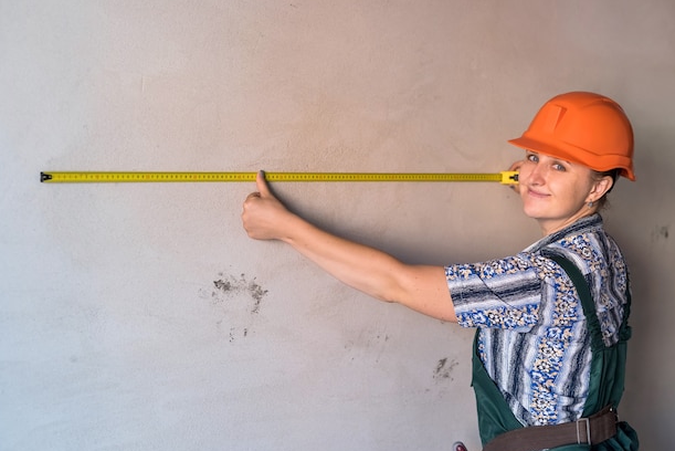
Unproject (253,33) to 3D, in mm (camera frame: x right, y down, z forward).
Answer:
(-239, -546, 1530)

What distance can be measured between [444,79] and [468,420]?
50.5 inches

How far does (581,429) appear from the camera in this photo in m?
1.44

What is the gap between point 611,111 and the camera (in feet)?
4.98

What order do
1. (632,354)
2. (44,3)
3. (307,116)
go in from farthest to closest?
(632,354)
(307,116)
(44,3)

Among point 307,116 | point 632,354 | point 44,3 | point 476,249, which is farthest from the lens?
point 632,354

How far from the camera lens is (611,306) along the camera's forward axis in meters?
1.40

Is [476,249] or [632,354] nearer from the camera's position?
[476,249]

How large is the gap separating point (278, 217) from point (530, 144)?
2.49ft

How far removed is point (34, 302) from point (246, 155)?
673 mm

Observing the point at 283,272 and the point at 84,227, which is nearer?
the point at 84,227

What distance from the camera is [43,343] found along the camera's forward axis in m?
1.38

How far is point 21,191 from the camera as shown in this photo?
1325 mm

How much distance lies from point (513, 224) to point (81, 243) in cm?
151

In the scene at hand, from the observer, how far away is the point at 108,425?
1.47m

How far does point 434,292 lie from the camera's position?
4.35 feet

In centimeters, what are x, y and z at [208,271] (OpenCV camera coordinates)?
(-37, 13, 154)

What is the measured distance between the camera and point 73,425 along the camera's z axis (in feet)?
4.73

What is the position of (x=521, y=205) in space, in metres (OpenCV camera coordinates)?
(0.72, -0.08, 2.09)

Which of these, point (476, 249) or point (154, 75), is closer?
point (154, 75)

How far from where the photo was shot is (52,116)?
1.33 meters

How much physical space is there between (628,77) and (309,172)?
1.56m

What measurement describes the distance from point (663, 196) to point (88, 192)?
7.92ft
